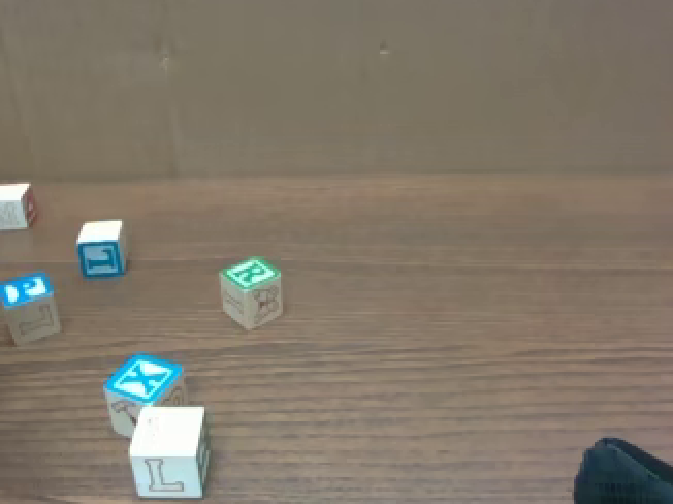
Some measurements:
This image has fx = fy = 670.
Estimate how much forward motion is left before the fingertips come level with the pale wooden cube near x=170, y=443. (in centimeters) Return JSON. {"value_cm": 15.9}
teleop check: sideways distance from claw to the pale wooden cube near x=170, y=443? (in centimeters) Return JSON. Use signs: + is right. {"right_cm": -4.0}
